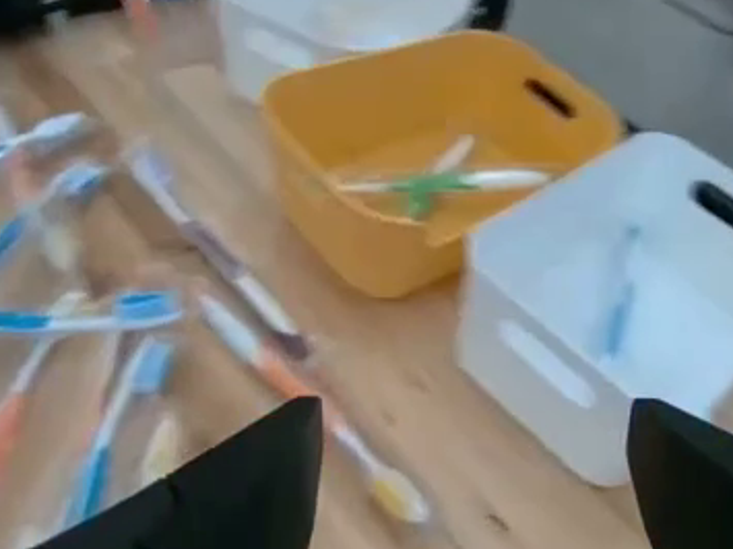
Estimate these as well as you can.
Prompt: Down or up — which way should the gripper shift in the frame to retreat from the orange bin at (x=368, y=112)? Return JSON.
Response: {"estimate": "down"}

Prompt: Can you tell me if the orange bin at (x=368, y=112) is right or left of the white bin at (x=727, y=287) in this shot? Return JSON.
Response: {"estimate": "left"}

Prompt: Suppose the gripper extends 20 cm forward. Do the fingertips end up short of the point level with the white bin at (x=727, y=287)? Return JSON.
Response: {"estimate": true}

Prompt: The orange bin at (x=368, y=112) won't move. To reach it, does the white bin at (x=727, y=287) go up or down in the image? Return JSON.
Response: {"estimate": "up"}

